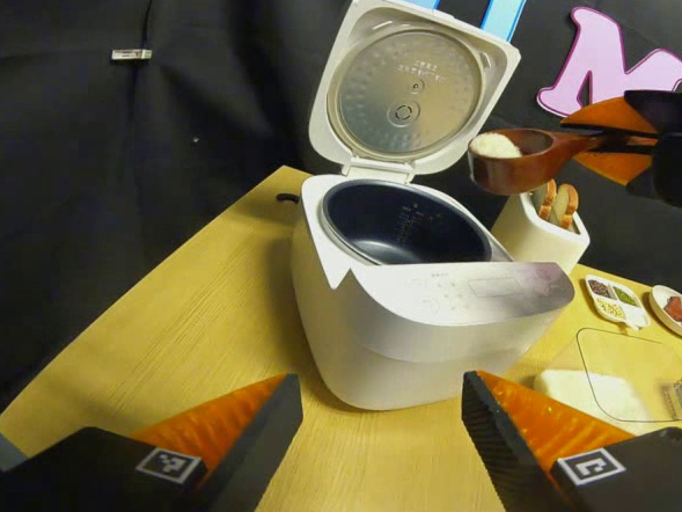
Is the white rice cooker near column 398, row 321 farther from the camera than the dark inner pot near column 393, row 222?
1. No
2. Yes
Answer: 1
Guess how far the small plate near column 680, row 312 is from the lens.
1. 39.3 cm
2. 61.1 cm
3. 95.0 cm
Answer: 2
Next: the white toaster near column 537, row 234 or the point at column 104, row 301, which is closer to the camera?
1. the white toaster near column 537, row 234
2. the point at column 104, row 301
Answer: 1
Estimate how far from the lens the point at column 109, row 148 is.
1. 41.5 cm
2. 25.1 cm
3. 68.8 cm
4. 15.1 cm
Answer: 3
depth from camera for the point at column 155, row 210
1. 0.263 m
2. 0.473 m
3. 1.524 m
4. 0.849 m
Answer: 4
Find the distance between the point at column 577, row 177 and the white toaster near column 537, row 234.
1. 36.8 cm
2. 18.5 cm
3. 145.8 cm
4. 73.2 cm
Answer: 1
